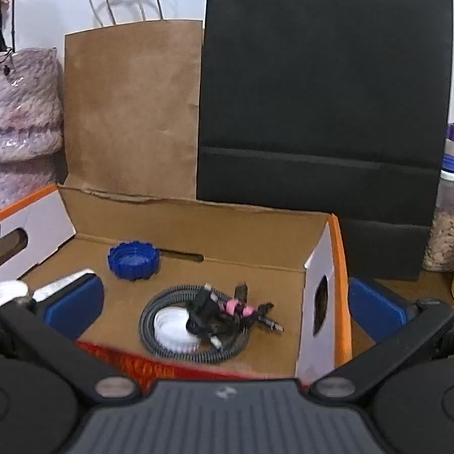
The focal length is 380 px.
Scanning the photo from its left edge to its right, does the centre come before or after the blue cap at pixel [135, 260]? after
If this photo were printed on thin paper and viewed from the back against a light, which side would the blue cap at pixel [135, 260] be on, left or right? right
